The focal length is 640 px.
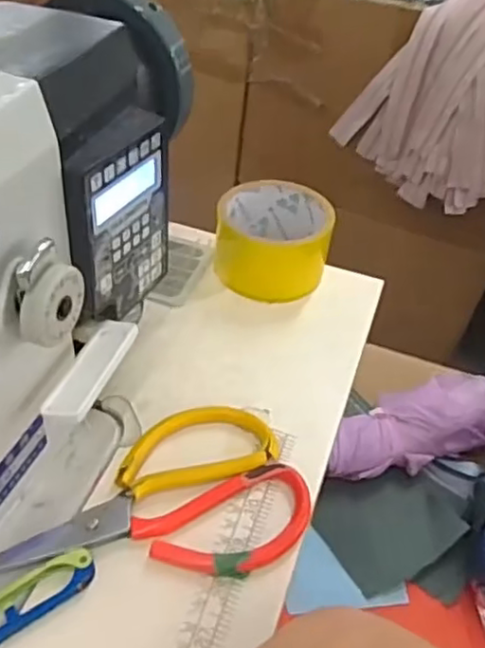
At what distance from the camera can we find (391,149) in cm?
111.4

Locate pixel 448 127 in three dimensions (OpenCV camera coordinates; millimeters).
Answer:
(321, -308, 1018)

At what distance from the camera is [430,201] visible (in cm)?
112.5

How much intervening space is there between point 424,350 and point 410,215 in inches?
11.08

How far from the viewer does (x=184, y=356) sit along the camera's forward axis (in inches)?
18.13

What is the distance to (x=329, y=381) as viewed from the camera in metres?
0.450

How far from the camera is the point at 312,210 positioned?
528 mm

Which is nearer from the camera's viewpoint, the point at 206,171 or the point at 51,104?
the point at 51,104

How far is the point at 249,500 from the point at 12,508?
13.8cm

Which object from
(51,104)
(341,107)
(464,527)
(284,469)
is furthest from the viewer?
(341,107)

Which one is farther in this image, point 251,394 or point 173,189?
point 173,189

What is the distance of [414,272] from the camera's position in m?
1.237

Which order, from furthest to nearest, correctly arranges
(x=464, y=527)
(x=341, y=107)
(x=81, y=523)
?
1. (x=341, y=107)
2. (x=464, y=527)
3. (x=81, y=523)

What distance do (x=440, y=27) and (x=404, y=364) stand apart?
55.0 cm

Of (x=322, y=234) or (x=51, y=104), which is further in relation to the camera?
(x=322, y=234)

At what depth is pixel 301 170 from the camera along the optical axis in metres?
1.210

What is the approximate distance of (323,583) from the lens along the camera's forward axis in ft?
1.893

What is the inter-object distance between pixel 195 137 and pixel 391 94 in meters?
0.409

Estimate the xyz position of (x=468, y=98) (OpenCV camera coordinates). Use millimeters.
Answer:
(337, -339, 976)

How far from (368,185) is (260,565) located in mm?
936

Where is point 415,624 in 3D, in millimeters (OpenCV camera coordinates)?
(149, 261, 578)

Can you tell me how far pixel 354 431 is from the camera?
0.646m

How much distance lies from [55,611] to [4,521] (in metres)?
0.062
